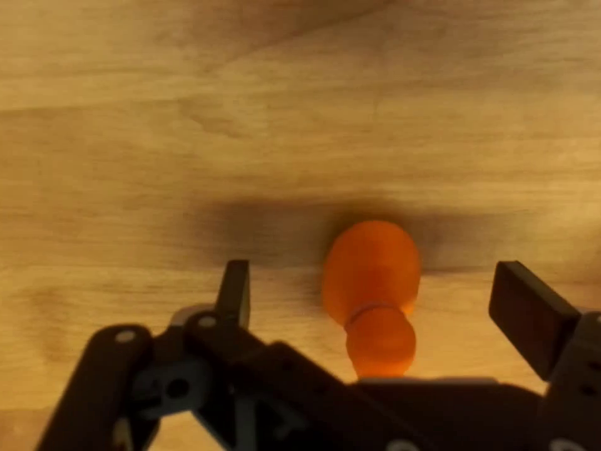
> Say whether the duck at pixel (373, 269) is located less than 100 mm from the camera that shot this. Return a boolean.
False
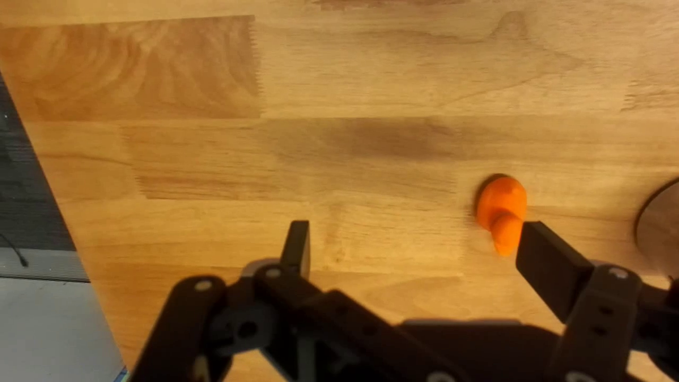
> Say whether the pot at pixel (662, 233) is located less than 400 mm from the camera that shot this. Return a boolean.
True
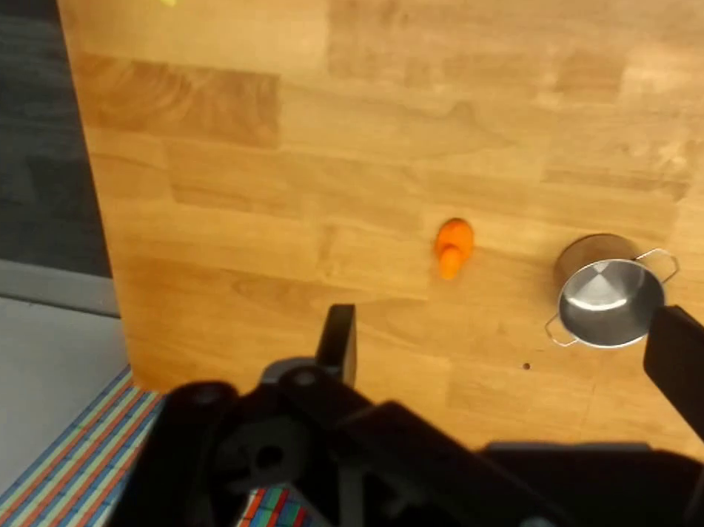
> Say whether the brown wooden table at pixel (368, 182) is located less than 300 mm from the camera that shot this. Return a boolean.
False
